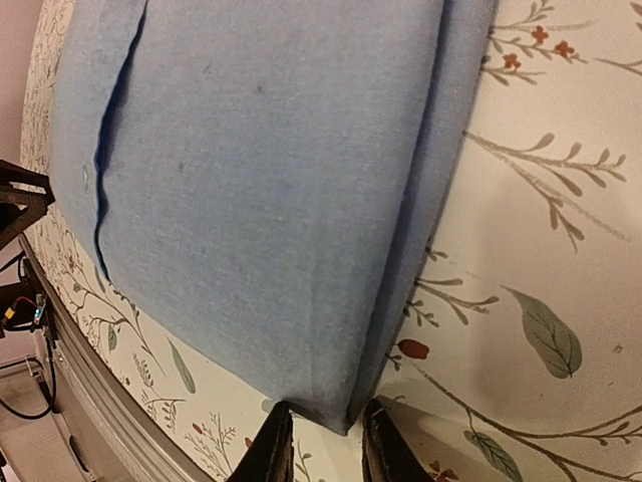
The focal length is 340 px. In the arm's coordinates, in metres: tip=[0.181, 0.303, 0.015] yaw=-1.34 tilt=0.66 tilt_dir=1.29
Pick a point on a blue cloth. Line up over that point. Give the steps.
Blue cloth: pixel (255, 153)
Going straight down, the gripper lands at: (327, 414)
Offset right in the image ≈ -0.020 m
Offset up in the image ≈ 0.076 m
Image right, in the arm's axes = (cos(yaw), sin(yaw)) = (cos(-1.34), sin(-1.34)) = (0.229, -0.973)
Image up, in the arm's axes = (-sin(yaw), cos(yaw)) = (0.973, 0.229)
Move = offset right × image right + offset up × image up = -0.020 × (0.229, -0.973) + 0.076 × (0.973, 0.229) = (0.069, 0.037) m
Target = tip + move = (0.181, 0.303) + (0.069, 0.037) = (0.250, 0.340) m
Length of the move = √(0.069² + 0.037²) = 0.078 m
Lined up already (within 0.02 m)? 0.078 ≥ 0.02, so no
